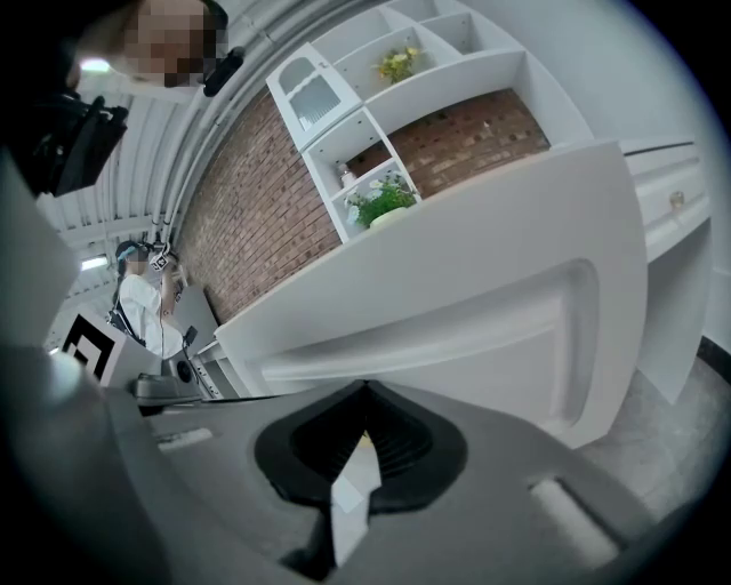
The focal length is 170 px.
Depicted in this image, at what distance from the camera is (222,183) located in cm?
114.1

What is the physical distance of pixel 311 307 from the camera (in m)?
0.101

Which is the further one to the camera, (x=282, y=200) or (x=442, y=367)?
(x=282, y=200)

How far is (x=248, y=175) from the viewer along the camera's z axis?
1022 millimetres

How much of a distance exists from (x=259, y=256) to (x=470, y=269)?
4.703 ft

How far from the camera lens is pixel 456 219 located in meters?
0.062

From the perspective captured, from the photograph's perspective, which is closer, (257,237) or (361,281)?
(361,281)

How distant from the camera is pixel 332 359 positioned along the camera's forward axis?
0.110 meters

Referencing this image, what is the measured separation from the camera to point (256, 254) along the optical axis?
3.904 ft

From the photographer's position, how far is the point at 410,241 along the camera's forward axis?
0.071 metres

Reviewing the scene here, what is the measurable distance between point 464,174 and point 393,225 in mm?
866

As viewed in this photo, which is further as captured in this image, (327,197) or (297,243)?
(297,243)

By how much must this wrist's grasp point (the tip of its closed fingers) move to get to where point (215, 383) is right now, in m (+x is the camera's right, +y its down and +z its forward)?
(-1.169, 0.655, 0.883)

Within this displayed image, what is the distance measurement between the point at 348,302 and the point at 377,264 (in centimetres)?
2.6

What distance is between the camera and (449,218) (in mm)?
63

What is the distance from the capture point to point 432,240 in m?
0.068

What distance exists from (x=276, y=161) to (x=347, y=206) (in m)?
0.984

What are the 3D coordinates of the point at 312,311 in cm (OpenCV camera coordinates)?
(-3.3, 1.1, 10.1)

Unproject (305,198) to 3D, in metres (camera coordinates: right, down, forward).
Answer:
(-0.365, -0.566, 0.927)

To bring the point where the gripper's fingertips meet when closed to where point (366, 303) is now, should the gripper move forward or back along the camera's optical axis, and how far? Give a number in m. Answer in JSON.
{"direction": "back", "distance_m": 0.019}

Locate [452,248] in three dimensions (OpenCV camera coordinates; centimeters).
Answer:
(3.5, -1.8, 6.5)

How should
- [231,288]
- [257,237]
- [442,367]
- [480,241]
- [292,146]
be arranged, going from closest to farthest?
[480,241] → [442,367] → [292,146] → [257,237] → [231,288]

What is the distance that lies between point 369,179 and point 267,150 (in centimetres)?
102.9

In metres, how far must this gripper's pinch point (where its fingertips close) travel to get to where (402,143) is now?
0.969

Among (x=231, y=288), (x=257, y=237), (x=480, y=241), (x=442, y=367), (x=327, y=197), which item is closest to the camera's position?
(x=480, y=241)

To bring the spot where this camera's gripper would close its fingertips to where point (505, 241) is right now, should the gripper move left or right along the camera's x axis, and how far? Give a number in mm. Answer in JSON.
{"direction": "right", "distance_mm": 63}
